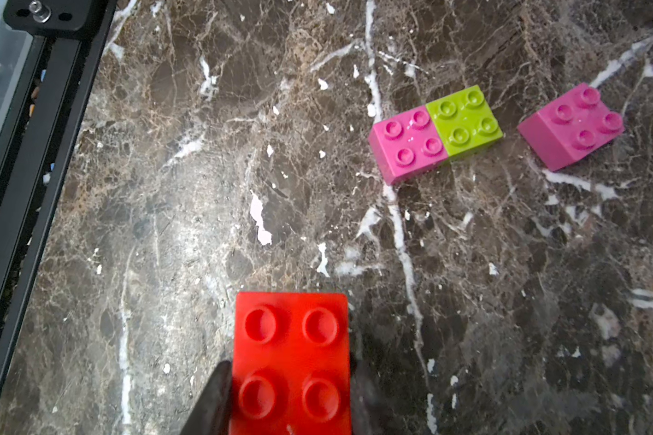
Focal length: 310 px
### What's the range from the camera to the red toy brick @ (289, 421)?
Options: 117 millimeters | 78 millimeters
78 millimeters

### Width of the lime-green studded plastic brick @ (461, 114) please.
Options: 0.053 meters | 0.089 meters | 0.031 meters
0.031 meters

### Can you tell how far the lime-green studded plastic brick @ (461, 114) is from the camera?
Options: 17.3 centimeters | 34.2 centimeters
17.3 centimeters

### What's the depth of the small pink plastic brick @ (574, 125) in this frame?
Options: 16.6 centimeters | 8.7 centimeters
16.6 centimeters

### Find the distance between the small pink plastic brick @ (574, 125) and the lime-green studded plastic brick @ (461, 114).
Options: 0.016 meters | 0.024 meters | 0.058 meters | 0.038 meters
0.058 meters

